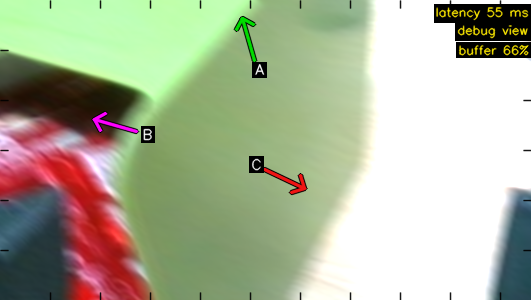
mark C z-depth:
18.1 cm
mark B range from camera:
18.5 cm
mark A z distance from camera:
11.4 cm
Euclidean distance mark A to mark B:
9.1 cm
